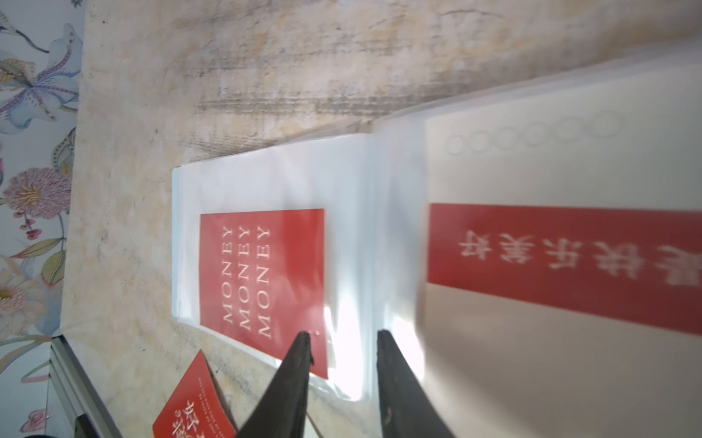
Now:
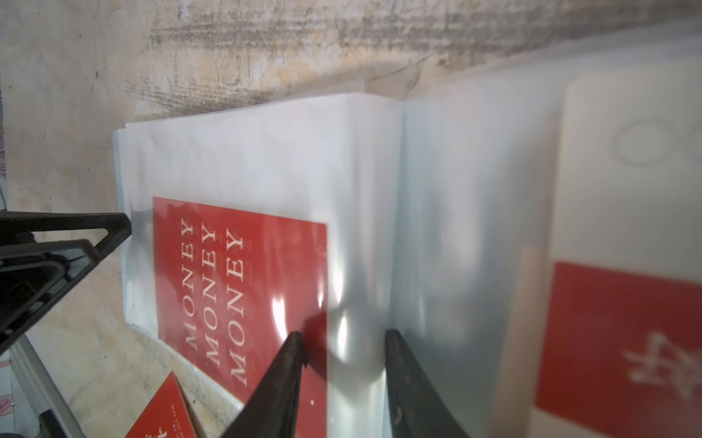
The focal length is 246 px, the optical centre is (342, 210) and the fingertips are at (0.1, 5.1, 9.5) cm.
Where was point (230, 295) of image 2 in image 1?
[259, 271]
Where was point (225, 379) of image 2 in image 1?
[254, 340]
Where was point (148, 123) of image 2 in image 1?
[201, 162]
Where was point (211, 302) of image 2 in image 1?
[244, 282]
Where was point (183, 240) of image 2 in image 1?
[224, 241]
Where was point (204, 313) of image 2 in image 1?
[239, 292]
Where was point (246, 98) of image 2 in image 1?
[261, 144]
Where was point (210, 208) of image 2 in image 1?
[246, 214]
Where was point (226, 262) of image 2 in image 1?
[256, 248]
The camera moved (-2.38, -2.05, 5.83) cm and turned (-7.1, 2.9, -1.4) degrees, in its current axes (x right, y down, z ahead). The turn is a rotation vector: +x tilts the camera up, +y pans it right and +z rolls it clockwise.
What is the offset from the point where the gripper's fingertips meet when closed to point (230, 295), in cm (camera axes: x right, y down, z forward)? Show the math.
Same point in image 1: (259, 271)
Lens distortion: small
With the camera's turn undone = (259, 271) rotated by (7.1, -2.9, 1.4) degrees = (246, 238)
Disparity in y = 238 - 295 = -57 px
Pixels from centre = 238 - 210 = 28 px
Depth = (focal length * move down - pixels from centre * move ahead) / disparity = (246 * (-2.05) - 28 * 5.83) / (-57) = (-504.3 - 163.24) / (-57) = -667.54 / (-57) = 11.7 cm
Right of the camera ≈ -5.3 cm
Down from the camera ≈ 3.8 cm
Offset = (right, down, depth) - fingertips = (-5.3, 3.8, 11.7) - (0.1, 5.1, 9.5) = (-5.4, -1.3, 2.2) cm
Is that point where the fingertips would close? no
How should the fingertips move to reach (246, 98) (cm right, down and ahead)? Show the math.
Same point in image 1: (261, 144)
Lens distortion: small
With the camera's turn undone = (261, 144) rotated by (7.1, -2.9, 1.4) degrees = (245, 106)
Disparity in y = 106 - 98 = 8 px, too small to triangulate
Depth by eye ≈ 12.6 cm
Right of the camera ≈ -4.9 cm
Down from the camera ≈ -5.3 cm
Offset = (right, down, depth) - fingertips = (-4.9, -5.3, 12.6) - (0.1, 5.1, 9.5) = (-5.0, -10.4, 3.1) cm
Is that point where the fingertips would close? no
